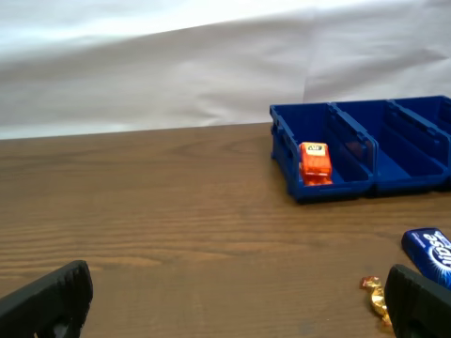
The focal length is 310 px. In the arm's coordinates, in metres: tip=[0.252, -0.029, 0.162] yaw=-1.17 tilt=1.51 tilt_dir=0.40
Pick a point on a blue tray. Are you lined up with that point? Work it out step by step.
Blue tray: pixel (419, 144)
Where the gripper would land, going straight down: below the image
Error right in the image: about 0.241 m
Error up in the image: about 0.339 m
Image right, in the arm's axes = (cos(yaw), sin(yaw)) = (cos(-1.17), sin(-1.17)) = (0.390, -0.921)
Image up, in the arm's axes = (-sin(yaw), cos(yaw)) = (0.921, 0.390)
Move = error right * image right + error up * image up = 0.241 * (0.390, -0.921) + 0.339 * (0.921, 0.390) = (0.406, -0.090) m
New position = tip + move = (0.252, -0.029) + (0.406, -0.090) = (0.658, -0.119) m
Distance to move = sqrt(0.406^2 + (-0.090)^2) = 0.416 m
Lined up (within 0.02 m)? 0.416 >= 0.02, so no
